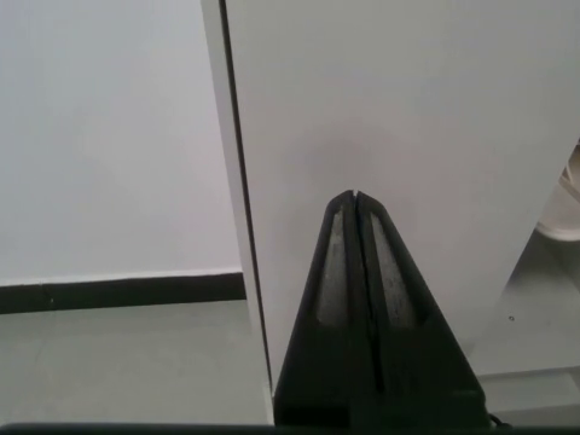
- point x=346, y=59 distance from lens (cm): 21.4
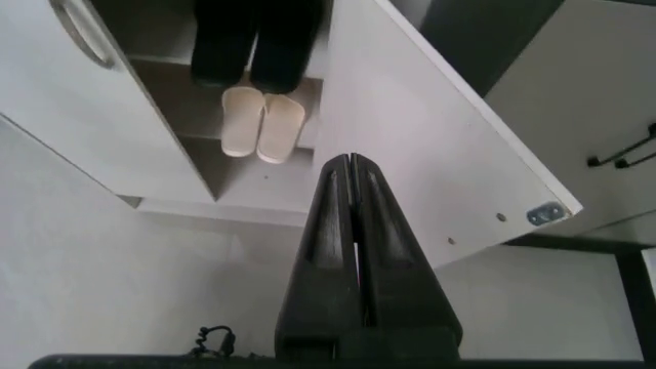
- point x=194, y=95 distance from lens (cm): 71.9
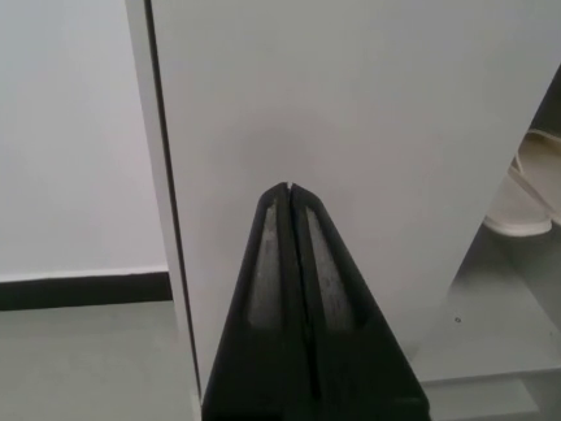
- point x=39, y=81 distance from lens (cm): 46.9
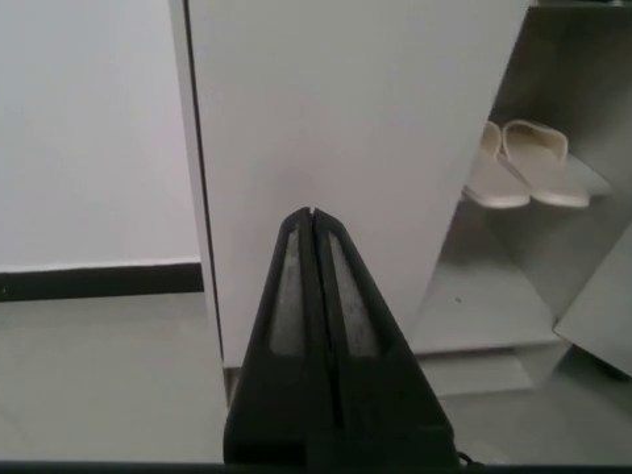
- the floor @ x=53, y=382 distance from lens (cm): 63.5
